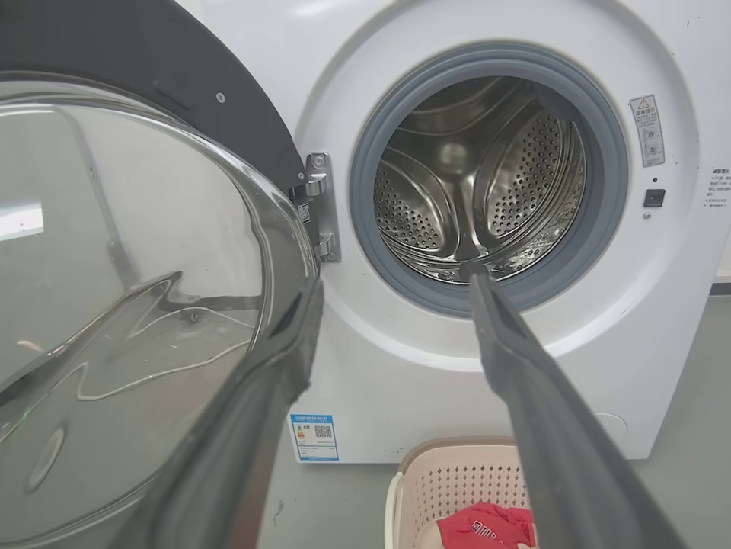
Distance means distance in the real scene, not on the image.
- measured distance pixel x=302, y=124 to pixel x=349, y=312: 0.25 m.
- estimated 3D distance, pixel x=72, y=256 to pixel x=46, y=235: 0.02 m.
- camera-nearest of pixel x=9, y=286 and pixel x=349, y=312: Pixel x=9, y=286.
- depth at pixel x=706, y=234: 0.41 m.
